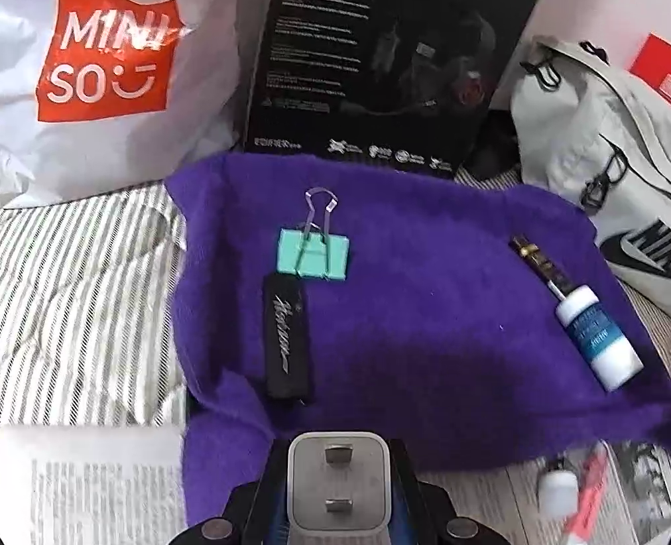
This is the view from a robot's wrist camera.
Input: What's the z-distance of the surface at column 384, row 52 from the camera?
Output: Approximately 29.4 centimetres.
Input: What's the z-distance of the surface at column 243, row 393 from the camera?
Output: Approximately 15.6 centimetres.
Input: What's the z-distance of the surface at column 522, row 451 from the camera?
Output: Approximately 19.6 centimetres.
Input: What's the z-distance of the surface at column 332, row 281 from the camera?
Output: Approximately 25.5 centimetres.
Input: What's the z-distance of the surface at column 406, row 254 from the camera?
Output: Approximately 29.1 centimetres.
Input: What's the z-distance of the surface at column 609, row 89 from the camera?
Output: Approximately 28.0 centimetres.
